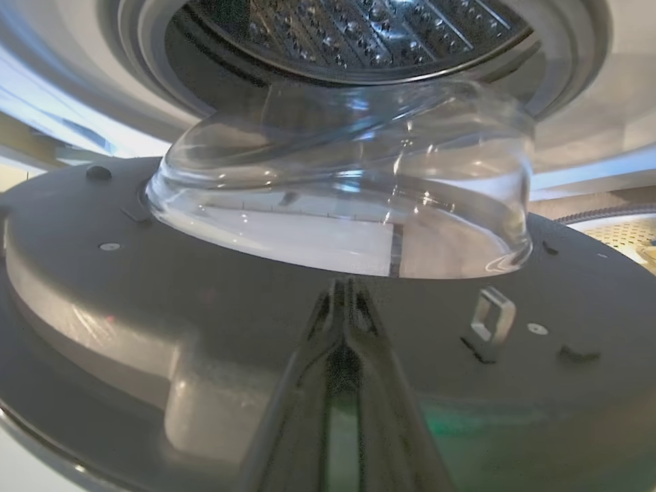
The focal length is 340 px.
deeper of the washing machine at x=649, y=89 and pixel x=607, y=192: pixel x=607, y=192
proximity winner pixel x=618, y=228 vs pixel x=655, y=122: pixel x=655, y=122
depth at pixel x=624, y=76: 0.176 m
pixel x=655, y=122 ↔ the washing machine at x=649, y=89 distance: 0.051 m
